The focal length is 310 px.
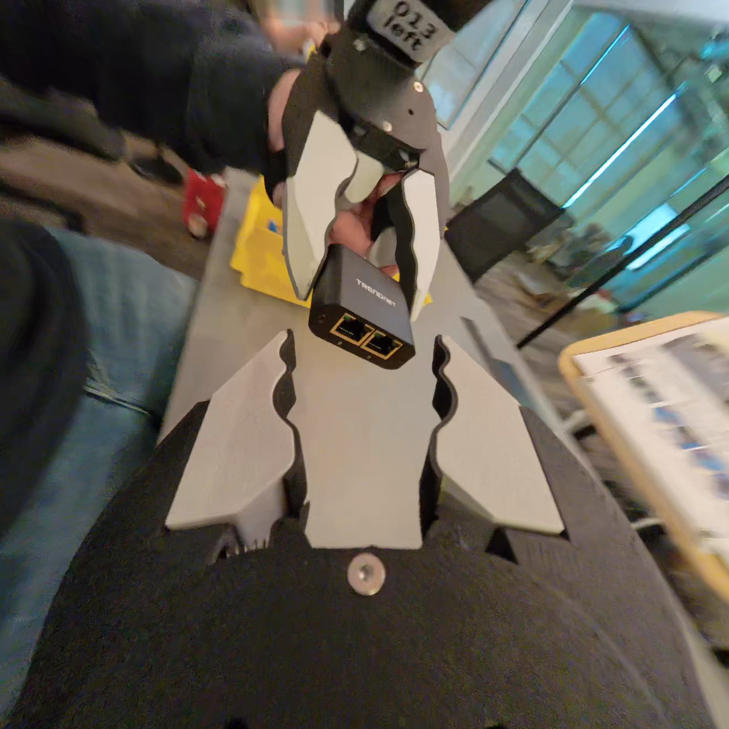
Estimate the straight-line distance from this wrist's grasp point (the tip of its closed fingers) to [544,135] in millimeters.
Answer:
6408

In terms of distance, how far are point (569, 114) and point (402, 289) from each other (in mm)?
6455

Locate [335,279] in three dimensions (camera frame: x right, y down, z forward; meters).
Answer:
(-0.013, -0.038, 0.138)

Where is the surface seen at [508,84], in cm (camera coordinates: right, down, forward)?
(190.3, -370.3, 405.0)

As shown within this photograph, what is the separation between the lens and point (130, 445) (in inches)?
11.29

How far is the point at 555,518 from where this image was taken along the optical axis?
6.2cm

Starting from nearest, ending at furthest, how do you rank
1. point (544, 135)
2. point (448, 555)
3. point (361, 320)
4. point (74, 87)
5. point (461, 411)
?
point (448, 555) → point (461, 411) → point (361, 320) → point (74, 87) → point (544, 135)

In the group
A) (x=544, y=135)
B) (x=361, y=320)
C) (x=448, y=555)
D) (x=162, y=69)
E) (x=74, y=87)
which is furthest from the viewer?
(x=544, y=135)

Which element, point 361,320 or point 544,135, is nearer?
point 361,320

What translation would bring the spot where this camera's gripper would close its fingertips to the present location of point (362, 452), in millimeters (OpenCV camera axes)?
(-3, 123, 225)

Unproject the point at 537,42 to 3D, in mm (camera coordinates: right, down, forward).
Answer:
(2117, -3930, 3735)

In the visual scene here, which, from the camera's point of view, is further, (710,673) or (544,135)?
(544,135)

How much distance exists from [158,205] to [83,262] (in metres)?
1.541

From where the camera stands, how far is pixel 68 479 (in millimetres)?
238

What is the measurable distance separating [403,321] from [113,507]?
0.124 m

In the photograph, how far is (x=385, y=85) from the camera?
0.171 meters

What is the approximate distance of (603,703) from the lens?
0.125 ft

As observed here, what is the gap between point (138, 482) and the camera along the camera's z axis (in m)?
0.068

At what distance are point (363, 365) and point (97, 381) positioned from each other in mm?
313

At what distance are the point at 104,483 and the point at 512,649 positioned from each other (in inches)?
12.84

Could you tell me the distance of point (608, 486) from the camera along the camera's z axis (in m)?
1.920

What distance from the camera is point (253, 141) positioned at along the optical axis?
240 millimetres

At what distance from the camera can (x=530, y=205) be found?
129.8cm

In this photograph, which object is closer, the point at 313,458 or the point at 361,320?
the point at 361,320

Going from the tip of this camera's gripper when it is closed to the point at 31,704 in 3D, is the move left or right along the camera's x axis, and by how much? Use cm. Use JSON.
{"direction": "left", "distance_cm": 4.4}

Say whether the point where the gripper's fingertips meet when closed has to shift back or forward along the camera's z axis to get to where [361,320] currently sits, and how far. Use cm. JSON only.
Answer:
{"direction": "back", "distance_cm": 2.0}

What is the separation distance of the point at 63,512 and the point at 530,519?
0.318 m
